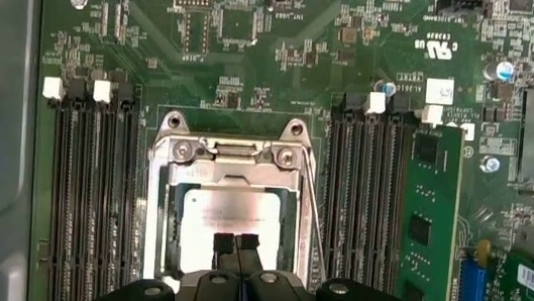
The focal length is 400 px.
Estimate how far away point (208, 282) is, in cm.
11.2
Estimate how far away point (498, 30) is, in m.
0.185
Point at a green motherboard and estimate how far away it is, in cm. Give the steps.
Position in the image: (244, 25)
Edge pixels: (37, 117), (524, 117)
Apparent size = 524 - 37 = 487 px
Actual size ≈ 22.5 cm
Distance = focal length × actual size / apparent size = 400 × 22.5 / 487 = 18.5 cm
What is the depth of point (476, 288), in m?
0.177
